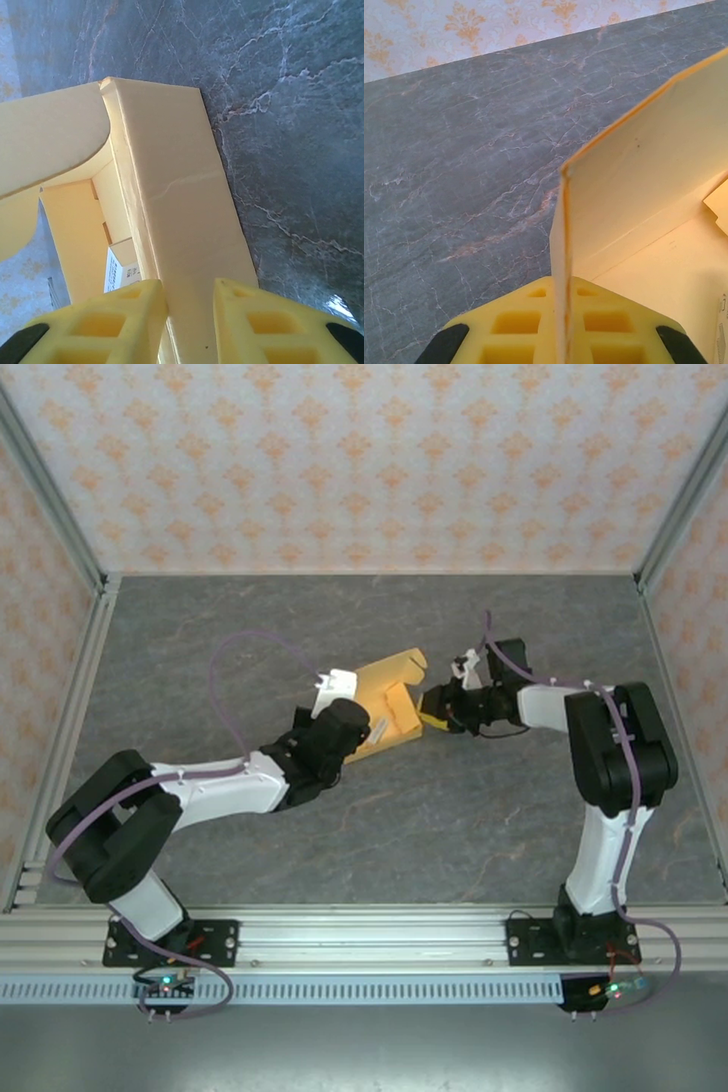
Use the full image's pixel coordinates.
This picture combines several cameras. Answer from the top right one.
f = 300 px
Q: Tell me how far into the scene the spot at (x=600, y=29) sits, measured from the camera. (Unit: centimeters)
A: It's roughly 41.3 cm from the lens.
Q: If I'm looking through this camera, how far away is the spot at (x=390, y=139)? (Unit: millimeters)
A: The camera is 360 mm from the spot at (x=390, y=139).
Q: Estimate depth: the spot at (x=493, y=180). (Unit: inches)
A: 11.2 in or so.
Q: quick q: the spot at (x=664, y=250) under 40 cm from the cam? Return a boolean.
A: true
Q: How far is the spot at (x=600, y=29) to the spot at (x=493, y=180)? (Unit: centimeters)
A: It comes to 27.9 cm.
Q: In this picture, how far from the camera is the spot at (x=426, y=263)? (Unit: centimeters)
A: The depth is 24.6 cm.
